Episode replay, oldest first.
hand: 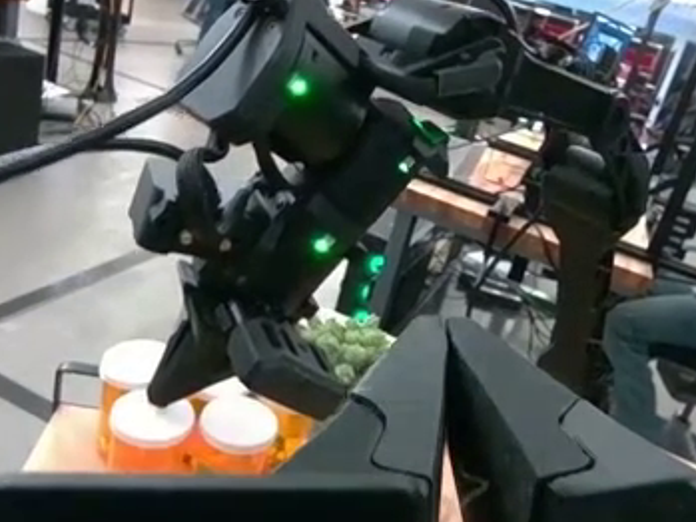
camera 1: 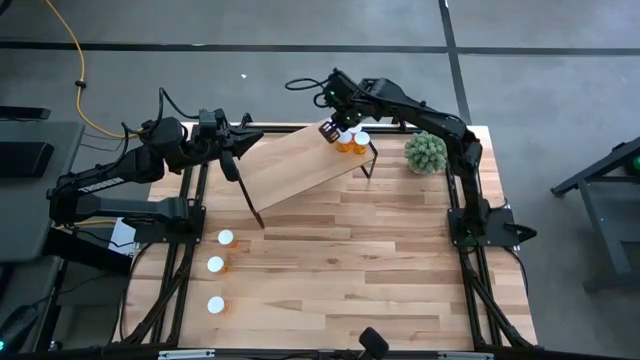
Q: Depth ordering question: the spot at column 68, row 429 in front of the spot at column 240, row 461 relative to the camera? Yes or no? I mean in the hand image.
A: no
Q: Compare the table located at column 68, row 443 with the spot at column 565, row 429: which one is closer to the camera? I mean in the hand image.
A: the spot at column 565, row 429
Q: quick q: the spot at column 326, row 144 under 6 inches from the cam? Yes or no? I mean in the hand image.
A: no
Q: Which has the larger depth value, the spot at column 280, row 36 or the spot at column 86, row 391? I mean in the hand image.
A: the spot at column 86, row 391
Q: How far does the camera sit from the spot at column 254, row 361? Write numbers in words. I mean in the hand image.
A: twelve inches
